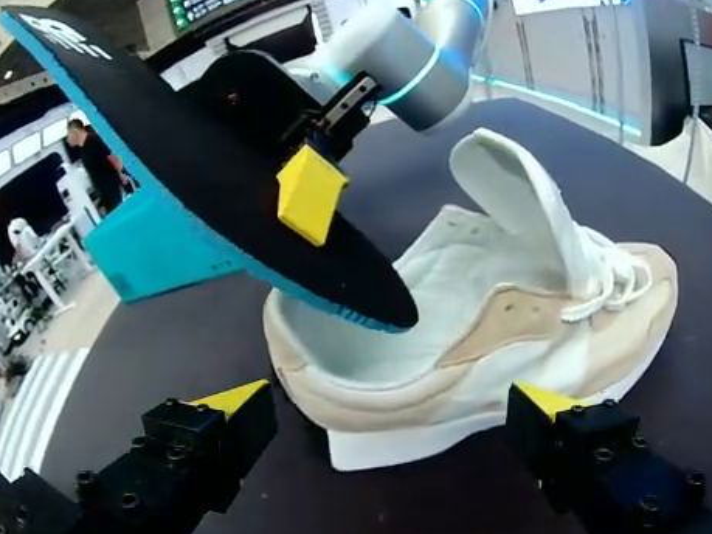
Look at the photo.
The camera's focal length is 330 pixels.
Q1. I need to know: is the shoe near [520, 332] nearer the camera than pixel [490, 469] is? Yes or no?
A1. Yes

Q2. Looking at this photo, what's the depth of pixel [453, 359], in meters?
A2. 0.129 m

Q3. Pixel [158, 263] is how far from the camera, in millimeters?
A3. 429 mm

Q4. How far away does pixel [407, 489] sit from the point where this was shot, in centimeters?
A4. 16.6 cm

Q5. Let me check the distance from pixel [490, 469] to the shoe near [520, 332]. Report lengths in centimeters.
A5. 10.1 cm

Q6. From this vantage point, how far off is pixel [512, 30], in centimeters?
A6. 365.7 cm

